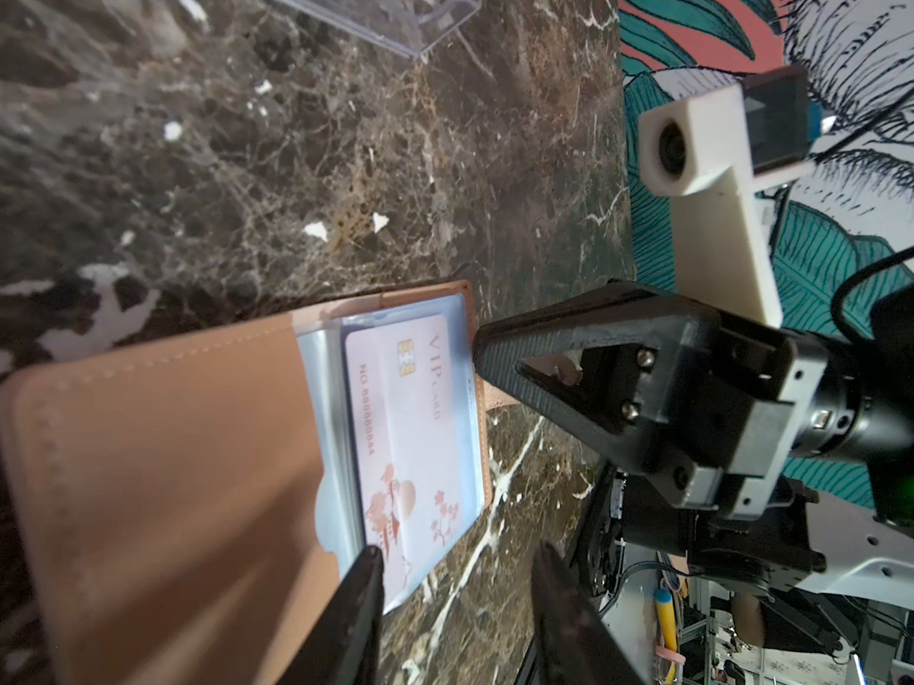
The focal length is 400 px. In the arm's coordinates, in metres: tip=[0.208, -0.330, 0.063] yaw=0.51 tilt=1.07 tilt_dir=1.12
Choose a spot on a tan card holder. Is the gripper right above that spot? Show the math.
Tan card holder: at (162, 457)
Going straight down, the gripper lands at: (336, 529)
Gap right in the image ~ -0.045 m
Gap up in the image ~ 0.028 m
Image right, in the arm's axes = (cos(yaw), sin(yaw)) = (cos(0.51), sin(0.51)) = (0.873, 0.488)
Image up, in the arm's axes = (-sin(yaw), cos(yaw)) = (-0.488, 0.873)
Move = gap right * image right + gap up * image up = -0.045 * (0.873, 0.488) + 0.028 * (-0.488, 0.873) = (-0.053, 0.002) m
New position = tip + move = (0.208, -0.330) + (-0.053, 0.002) = (0.155, -0.328) m
Distance to move = sqrt((-0.053)**2 + 0.002**2) = 0.053 m
Lined up (within 0.02 m)? 0.053 >= 0.02, so no
